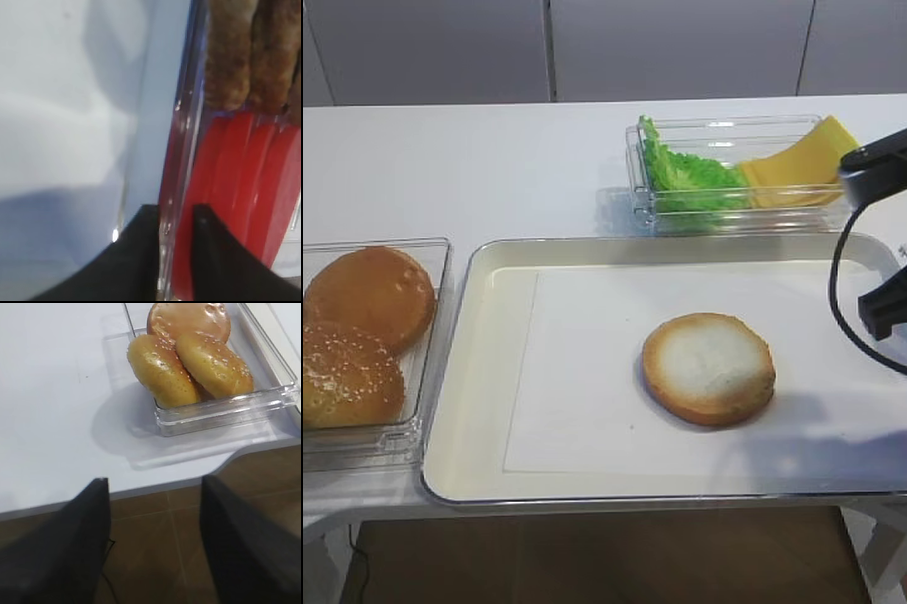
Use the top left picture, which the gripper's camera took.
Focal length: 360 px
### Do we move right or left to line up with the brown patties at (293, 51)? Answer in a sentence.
Relative to the gripper, the brown patties at (293, 51) is on the right.

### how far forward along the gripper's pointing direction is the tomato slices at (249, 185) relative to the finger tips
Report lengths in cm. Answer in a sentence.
The fingertips would draw even with the tomato slices at (249, 185) after a forward move of 1.7 centimeters.

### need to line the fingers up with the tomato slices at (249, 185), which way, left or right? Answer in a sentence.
With respect to the fingers, the tomato slices at (249, 185) is located on the right.

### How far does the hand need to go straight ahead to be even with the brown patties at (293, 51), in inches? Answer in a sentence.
The approach-axis offset between the TCP and the brown patties at (293, 51) is 0.6 inches.

